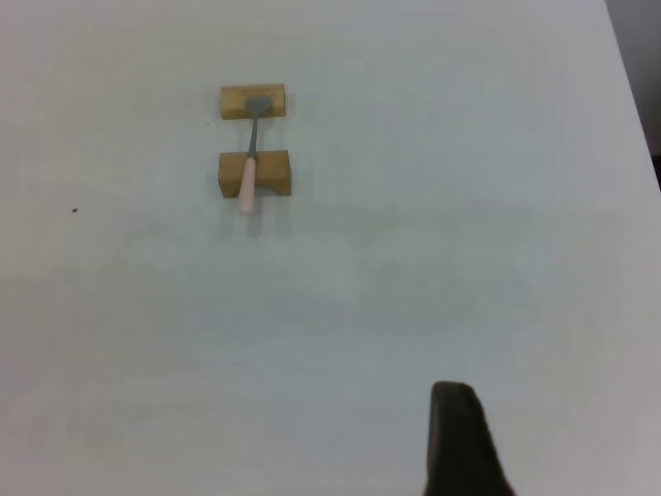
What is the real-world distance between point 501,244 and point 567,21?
288mm

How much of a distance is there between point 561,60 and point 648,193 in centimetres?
16.9

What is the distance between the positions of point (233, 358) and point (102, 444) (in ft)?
0.36

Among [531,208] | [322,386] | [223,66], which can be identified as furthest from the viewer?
[223,66]

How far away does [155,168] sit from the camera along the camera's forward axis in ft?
1.89

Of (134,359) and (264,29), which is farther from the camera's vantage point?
(264,29)

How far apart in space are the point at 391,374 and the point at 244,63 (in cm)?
35.3

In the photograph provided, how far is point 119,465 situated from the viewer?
447 millimetres

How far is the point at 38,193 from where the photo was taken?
56.3 centimetres

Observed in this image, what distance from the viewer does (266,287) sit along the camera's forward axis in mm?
514

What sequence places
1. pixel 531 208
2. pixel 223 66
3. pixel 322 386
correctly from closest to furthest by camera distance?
pixel 322 386 → pixel 531 208 → pixel 223 66

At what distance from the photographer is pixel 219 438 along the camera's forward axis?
45.5cm

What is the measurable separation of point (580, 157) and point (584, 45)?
145 millimetres

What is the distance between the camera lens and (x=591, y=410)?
46.1 centimetres

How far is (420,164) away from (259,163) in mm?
147

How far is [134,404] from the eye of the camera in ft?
1.54

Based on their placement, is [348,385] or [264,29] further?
[264,29]

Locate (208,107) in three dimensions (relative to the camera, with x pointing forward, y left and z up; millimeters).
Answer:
(611, 113, 141)

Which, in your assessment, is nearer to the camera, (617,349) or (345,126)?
(617,349)

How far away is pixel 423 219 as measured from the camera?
0.54 meters

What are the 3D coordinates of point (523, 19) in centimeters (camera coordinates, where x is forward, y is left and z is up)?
(66.3, -20.7, 24.5)

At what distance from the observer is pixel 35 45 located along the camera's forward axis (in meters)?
0.66

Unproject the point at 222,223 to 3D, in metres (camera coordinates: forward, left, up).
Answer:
(0.546, 0.089, 0.026)
